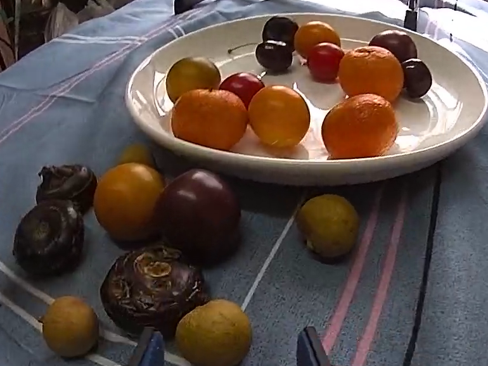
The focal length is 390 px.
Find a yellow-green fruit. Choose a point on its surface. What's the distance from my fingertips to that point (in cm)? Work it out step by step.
Where the fingertips would meet: pixel (235, 346), depth ≈ 12.9 cm
Yellow-green fruit: pixel (213, 335), depth ≈ 13.3 cm
Ahead = object depth − fingertip depth = 13.3 − 12.9 = 0.4 cm
Right of the fingertips ≈ -0.8 cm
Down from the fingertips ≈ -0.3 cm
Straight-line distance = √(ahead² + right² + down²) = √(0.4² + (-0.8)² + (-0.3)²) = 0.9 cm
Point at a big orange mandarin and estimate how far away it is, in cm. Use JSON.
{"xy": [367, 69], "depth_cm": 22.9}
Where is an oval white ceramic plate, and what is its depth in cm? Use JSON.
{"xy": [438, 123], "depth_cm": 22.4}
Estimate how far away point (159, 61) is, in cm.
29.4
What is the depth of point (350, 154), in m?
0.192
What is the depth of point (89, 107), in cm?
31.4
